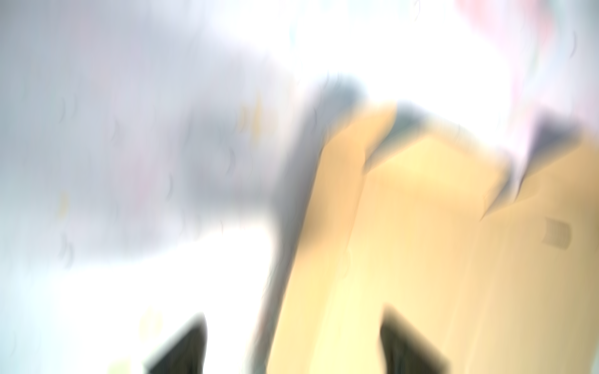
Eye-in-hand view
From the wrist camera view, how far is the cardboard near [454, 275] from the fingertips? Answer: ~18.5 cm
